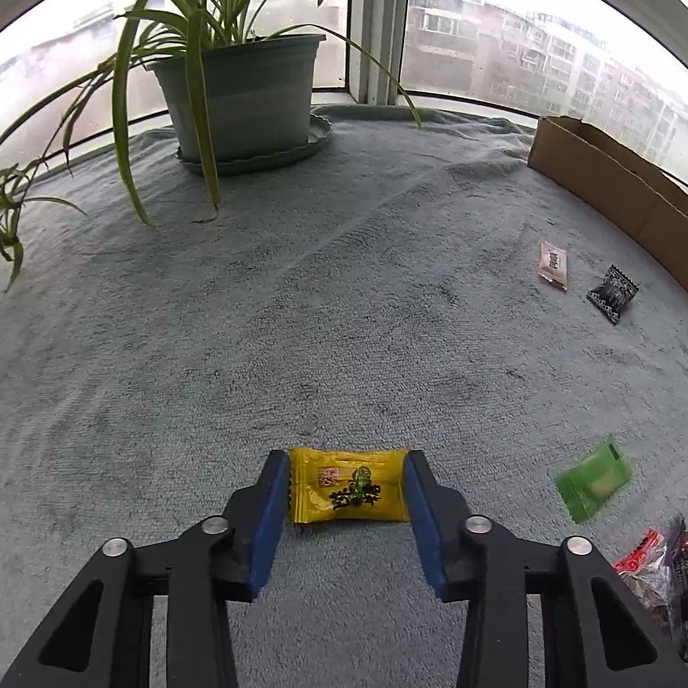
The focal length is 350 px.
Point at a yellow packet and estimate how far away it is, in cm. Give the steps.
Position in the image: (333, 485)
Edges: (348, 451), (349, 518)
Span in pixels = sqrt((349 - 348)^2 + (518 - 451)^2) = 67 px
Physical span: about 2.3 cm
Distance from the camera = focal length * physical span / span in pixels = 350 * 2.3 / 67 = 12.0 cm
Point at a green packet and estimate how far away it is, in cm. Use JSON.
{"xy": [585, 485], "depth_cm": 11.6}
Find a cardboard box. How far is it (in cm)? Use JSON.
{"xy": [570, 150], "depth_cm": 23.5}
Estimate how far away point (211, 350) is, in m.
0.149
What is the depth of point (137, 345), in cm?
14.9
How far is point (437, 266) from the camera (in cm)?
18.3
